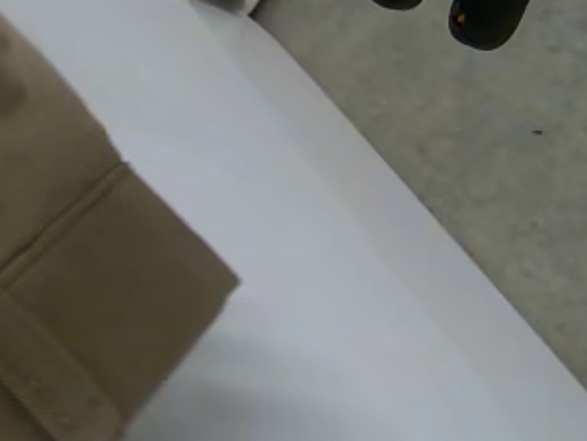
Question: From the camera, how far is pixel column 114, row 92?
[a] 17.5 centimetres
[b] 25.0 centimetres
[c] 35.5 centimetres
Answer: c

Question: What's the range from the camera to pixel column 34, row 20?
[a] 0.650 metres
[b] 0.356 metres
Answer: b

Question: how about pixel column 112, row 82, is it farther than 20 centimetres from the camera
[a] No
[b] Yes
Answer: b

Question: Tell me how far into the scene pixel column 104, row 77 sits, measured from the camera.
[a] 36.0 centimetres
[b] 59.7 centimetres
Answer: a

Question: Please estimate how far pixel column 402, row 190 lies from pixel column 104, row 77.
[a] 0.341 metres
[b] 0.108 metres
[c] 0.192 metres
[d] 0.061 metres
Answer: a

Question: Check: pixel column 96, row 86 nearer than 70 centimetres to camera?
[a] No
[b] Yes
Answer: b

